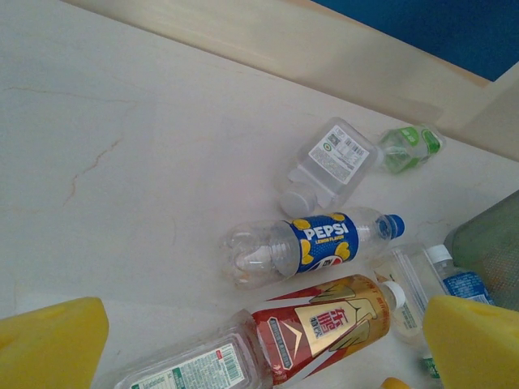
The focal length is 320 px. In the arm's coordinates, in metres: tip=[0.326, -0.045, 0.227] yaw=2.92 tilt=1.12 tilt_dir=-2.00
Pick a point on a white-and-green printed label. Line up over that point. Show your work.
White-and-green printed label: at (216, 369)
Spot straight below the gripper: (176, 375)
Error right in the picture ≈ 0.028 m
Error up in the picture ≈ 0.005 m
Picture right, in the arm's axes = (cos(yaw), sin(yaw)) = (cos(2.92), sin(2.92)) = (-0.976, 0.220)
Picture up, in the arm's axes = (-sin(yaw), cos(yaw)) = (-0.220, -0.976)
Move = error right · picture right + error up · picture up = 0.028 · (-0.976, 0.220) + 0.005 · (-0.220, -0.976) = (-0.028, 0.001) m
Target = tip + move = (0.326, -0.045) + (-0.028, 0.001) = (0.298, -0.044) m
Distance to move = √((-0.028)² + 0.001²) = 0.028 m
Lined up to begin with (within 0.02 m)? 0.028 ≥ 0.02, so no
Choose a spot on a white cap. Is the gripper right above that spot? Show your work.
White cap: at (395, 288)
Spot straight below the gripper: (176, 375)
Error right in the picture ≈ 0.219 m
Error up in the picture ≈ 0.090 m
Picture right, in the arm's axes = (cos(yaw), sin(yaw)) = (cos(2.92), sin(2.92)) = (-0.976, 0.220)
Picture up, in the arm's axes = (-sin(yaw), cos(yaw)) = (-0.220, -0.976)
Move = error right · picture right + error up · picture up = 0.219 · (-0.976, 0.220) + 0.090 · (-0.220, -0.976) = (-0.234, -0.040) m
Target = tip + move = (0.326, -0.045) + (-0.234, -0.040) = (0.092, -0.085) m
Distance to move = √((-0.234)² + (-0.040)²) = 0.237 m
Lined up (within 0.02 m)? 0.237 ≥ 0.02, so no
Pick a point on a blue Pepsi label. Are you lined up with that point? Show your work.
Blue Pepsi label: at (328, 237)
Spot straight below the gripper: (176, 375)
Error right in the picture ≈ 0.133 m
Error up in the picture ≈ 0.127 m
Picture right, in the arm's axes = (cos(yaw), sin(yaw)) = (cos(2.92), sin(2.92)) = (-0.976, 0.220)
Picture up, in the arm's axes = (-sin(yaw), cos(yaw)) = (-0.220, -0.976)
Move = error right · picture right + error up · picture up = 0.133 · (-0.976, 0.220) + 0.127 · (-0.220, -0.976) = (-0.158, -0.095) m
Target = tip + move = (0.326, -0.045) + (-0.158, -0.095) = (0.168, -0.140) m
Distance to move = √((-0.158)² + (-0.095)²) = 0.184 m
Lined up (within 0.02 m)? 0.184 ≥ 0.02, so no
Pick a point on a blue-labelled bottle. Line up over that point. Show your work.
Blue-labelled bottle: at (265, 253)
Spot straight below the gripper: (176, 375)
Error right in the picture ≈ 0.066 m
Error up in the picture ≈ 0.100 m
Picture right, in the arm's axes = (cos(yaw), sin(yaw)) = (cos(2.92), sin(2.92)) = (-0.976, 0.220)
Picture up, in the arm's axes = (-sin(yaw), cos(yaw)) = (-0.220, -0.976)
Move = error right · picture right + error up · picture up = 0.066 · (-0.976, 0.220) + 0.100 · (-0.220, -0.976) = (-0.086, -0.083) m
Target = tip + move = (0.326, -0.045) + (-0.086, -0.083) = (0.240, -0.128) m
Distance to move = √((-0.086)² + (-0.083)²) = 0.120 m
Lined up to begin with (within 0.02 m)? 0.120 ≥ 0.02, so no
